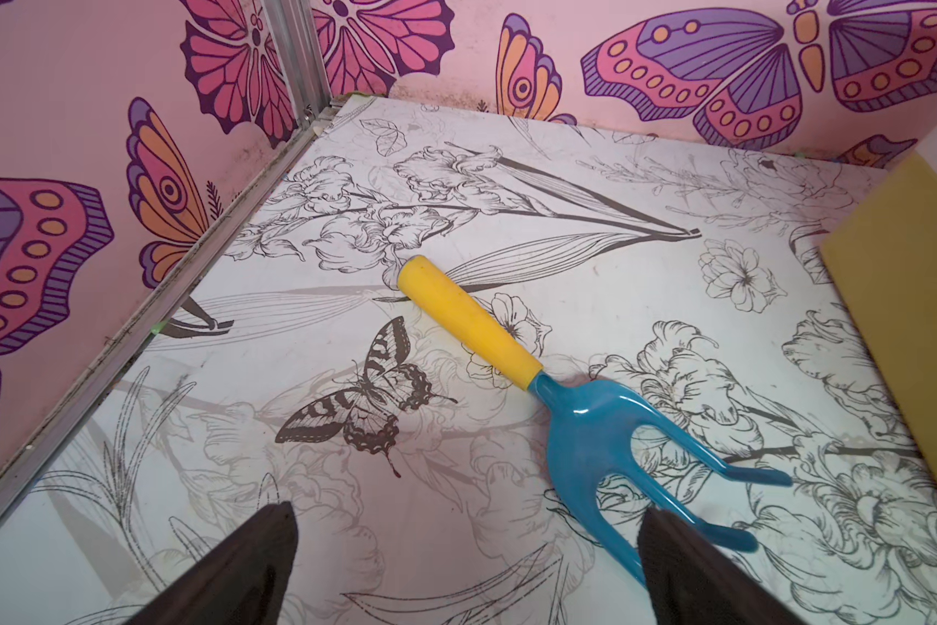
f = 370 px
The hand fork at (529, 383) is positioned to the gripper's right.
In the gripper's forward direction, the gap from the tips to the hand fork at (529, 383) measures 9.6cm.
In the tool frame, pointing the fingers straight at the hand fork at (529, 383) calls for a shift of 3.1cm to the right and 2.8cm down.
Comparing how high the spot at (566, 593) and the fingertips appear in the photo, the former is lower.
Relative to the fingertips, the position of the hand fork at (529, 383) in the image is higher.
